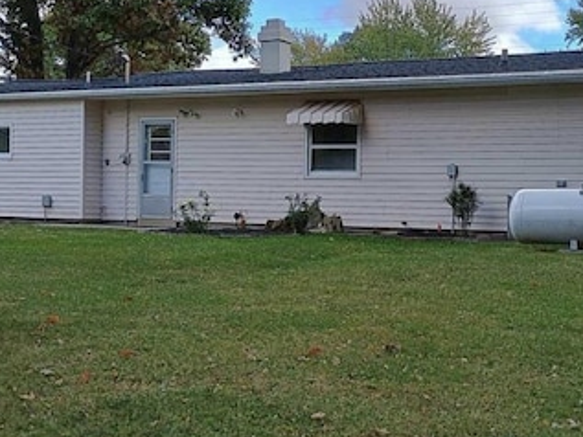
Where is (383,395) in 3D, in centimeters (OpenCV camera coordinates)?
(46, 89, 415)

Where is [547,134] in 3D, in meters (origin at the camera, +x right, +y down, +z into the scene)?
(3.91, -1.28, 12.61)

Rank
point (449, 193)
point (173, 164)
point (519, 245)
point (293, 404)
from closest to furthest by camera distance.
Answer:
point (293, 404)
point (519, 245)
point (449, 193)
point (173, 164)

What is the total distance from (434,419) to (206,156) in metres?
12.1

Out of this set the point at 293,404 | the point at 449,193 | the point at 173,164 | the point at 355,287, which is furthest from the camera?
the point at 173,164

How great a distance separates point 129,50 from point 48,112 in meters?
10.9

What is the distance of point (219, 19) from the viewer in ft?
85.6

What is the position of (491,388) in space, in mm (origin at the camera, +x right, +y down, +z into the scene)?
(1027, 871, 4217)

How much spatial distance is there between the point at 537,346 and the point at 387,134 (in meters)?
9.12

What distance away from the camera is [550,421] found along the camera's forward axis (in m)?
3.70

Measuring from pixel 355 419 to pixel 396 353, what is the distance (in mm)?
1188

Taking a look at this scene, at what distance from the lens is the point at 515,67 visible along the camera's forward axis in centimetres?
1320

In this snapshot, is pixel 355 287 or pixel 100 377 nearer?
pixel 100 377

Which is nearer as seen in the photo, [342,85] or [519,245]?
[519,245]

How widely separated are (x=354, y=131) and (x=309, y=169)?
104 cm

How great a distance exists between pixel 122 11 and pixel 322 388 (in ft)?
70.4

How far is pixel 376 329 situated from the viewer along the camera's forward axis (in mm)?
5555

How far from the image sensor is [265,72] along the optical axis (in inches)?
634

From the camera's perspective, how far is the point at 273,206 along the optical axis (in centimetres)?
1481

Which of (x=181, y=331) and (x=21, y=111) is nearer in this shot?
(x=181, y=331)

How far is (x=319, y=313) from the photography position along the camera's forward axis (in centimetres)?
617

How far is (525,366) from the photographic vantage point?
181 inches

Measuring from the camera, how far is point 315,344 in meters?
5.17
